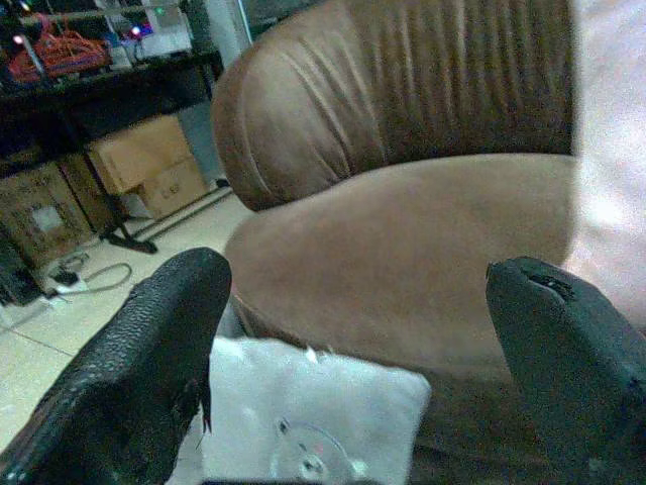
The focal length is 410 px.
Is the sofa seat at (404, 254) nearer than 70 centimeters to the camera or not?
Yes.
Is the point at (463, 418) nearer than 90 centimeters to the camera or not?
Yes.
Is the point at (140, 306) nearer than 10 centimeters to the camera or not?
Yes.
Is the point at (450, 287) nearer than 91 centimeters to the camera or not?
Yes.
